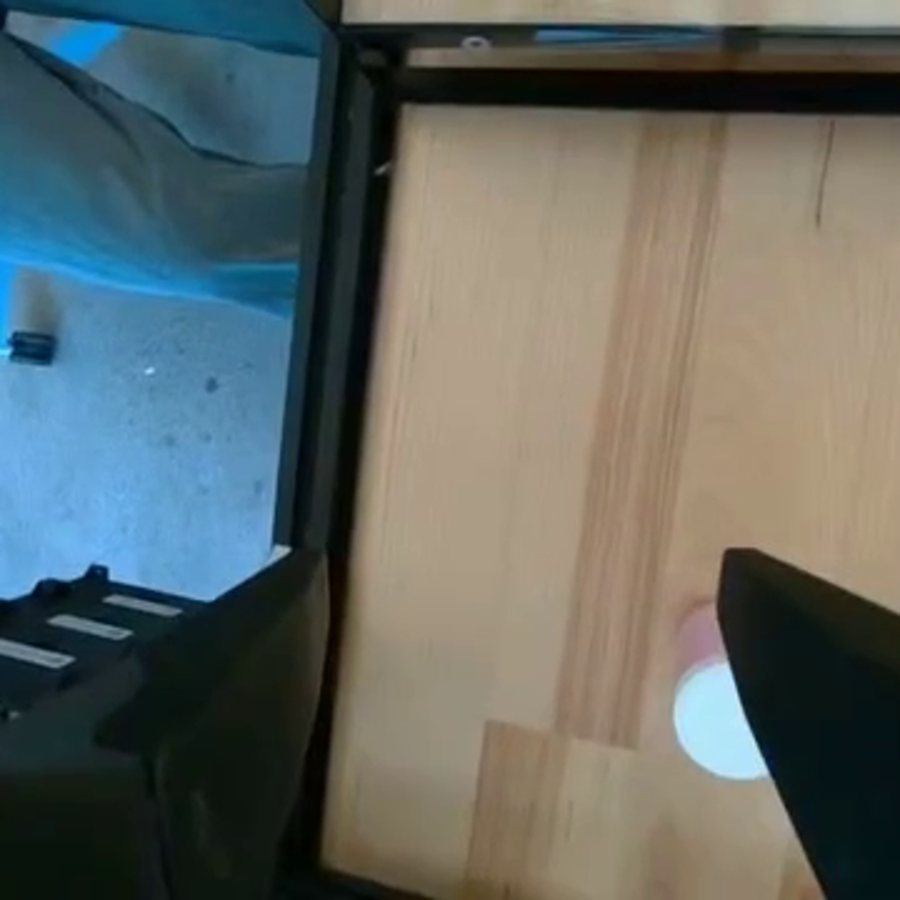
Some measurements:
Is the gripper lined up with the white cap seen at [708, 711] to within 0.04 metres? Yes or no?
No
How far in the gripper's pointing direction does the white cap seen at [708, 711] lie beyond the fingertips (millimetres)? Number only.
51
